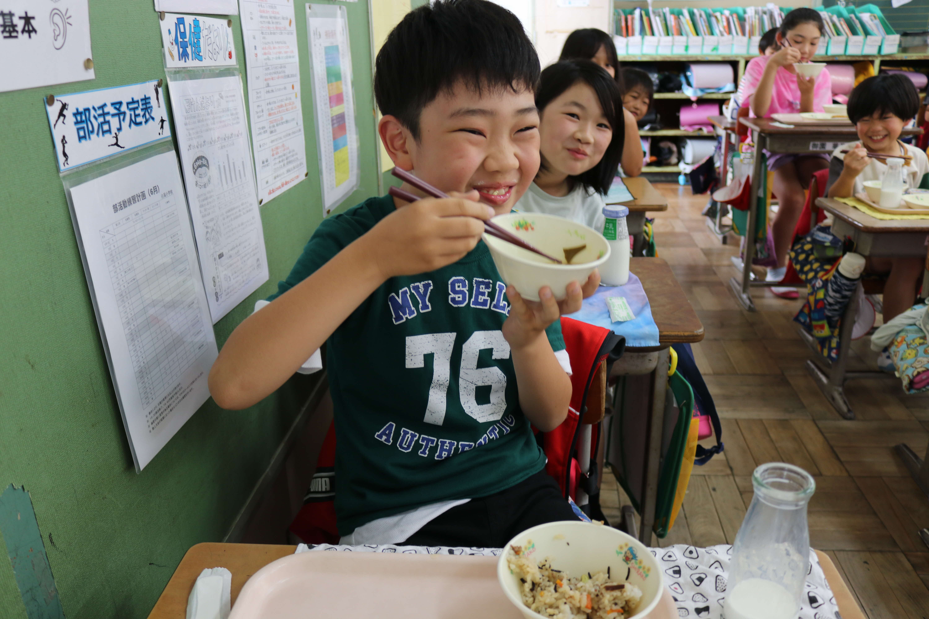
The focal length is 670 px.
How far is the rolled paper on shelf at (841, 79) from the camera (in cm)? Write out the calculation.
Edge pixels: (832, 63), (832, 96)
Actual size ~ 28.8 cm
Size in pixels = 96 - 63 = 33 px
Depth = focal length * actual size / size in pixels = 670 * 28.8 / 33 = 584.7 cm
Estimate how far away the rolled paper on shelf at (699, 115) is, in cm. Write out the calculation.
Edge pixels: (679, 114), (719, 114)
Actual size ~ 37.5 cm
Size in pixels = 719 - 679 = 40 px
Depth = focal length * actual size / size in pixels = 670 * 37.5 / 40 = 628.1 cm
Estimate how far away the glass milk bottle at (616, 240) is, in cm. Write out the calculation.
Edge pixels: (618, 205), (613, 286)
Actual size ~ 20.6 cm
Size in pixels = sqrt((618 - 613)**2 + (286 - 205)**2) = 81 px
Depth = focal length * actual size / size in pixels = 670 * 20.6 / 81 = 170.4 cm
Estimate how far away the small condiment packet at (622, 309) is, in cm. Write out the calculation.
Edge pixels: (616, 296), (624, 321)
Actual size ~ 6.0 cm
Size in pixels = sqrt((624 - 616)**2 + (321 - 296)**2) = 26 px
Depth = focal length * actual size / size in pixels = 670 * 6.0 / 26 = 154.6 cm
